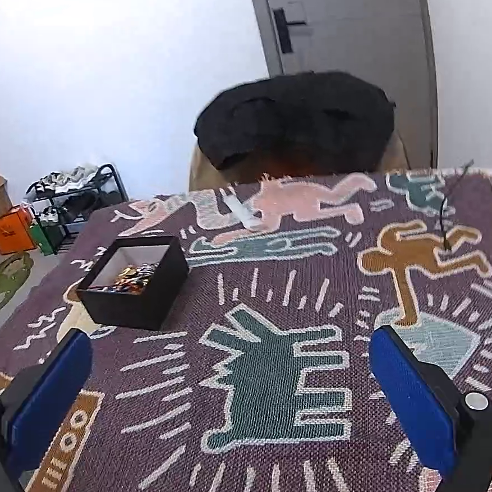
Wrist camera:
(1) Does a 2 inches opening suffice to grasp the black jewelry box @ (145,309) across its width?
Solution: no
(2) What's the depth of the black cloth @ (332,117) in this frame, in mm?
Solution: Approximately 728 millimeters.
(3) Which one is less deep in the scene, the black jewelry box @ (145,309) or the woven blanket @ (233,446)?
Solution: the woven blanket
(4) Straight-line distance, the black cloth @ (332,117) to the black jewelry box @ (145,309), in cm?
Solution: Roughly 59.4 centimeters.
